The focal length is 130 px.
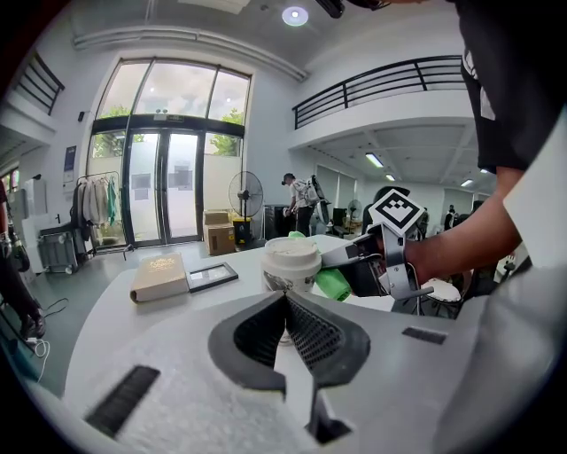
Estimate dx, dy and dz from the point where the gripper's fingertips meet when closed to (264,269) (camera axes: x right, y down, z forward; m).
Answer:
(-0.033, 0.006, 0.062)

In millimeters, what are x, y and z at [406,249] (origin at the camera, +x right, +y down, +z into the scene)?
(169, 34, 144)

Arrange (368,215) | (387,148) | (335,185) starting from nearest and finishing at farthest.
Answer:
(368,215) < (387,148) < (335,185)

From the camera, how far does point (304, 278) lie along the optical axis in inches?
6.34

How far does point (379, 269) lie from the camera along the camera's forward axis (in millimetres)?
171

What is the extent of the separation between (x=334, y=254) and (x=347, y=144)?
13.599ft

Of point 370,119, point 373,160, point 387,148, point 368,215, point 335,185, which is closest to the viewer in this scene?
point 368,215

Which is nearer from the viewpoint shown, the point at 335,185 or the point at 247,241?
the point at 247,241

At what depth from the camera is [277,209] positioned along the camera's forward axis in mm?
2703

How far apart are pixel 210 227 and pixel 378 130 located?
3.902 m

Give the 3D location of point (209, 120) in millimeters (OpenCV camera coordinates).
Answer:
(-1641, -2341, 2305)

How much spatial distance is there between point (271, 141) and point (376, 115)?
2.416 m

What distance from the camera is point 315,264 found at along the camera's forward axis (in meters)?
0.170

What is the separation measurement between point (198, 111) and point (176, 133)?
702mm

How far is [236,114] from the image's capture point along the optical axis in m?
2.655

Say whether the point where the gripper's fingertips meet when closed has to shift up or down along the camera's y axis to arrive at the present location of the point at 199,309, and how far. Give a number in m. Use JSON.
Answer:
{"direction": "down", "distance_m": 0.152}

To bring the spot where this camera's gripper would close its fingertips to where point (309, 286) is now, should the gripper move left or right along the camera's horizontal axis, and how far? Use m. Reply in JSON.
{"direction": "right", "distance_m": 0.029}

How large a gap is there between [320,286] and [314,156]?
4.650 metres

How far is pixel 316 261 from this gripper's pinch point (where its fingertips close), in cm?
7.5

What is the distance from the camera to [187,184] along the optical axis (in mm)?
2421

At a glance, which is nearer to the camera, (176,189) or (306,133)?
(176,189)

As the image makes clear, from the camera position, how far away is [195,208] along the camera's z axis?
2.608 metres

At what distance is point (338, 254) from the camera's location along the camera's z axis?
0.192 metres

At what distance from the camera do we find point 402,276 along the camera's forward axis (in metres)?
0.133

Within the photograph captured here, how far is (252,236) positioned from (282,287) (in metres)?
3.002

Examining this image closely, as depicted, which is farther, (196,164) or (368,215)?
(196,164)

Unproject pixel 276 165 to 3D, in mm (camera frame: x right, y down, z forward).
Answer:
(-163, -1554, 3316)
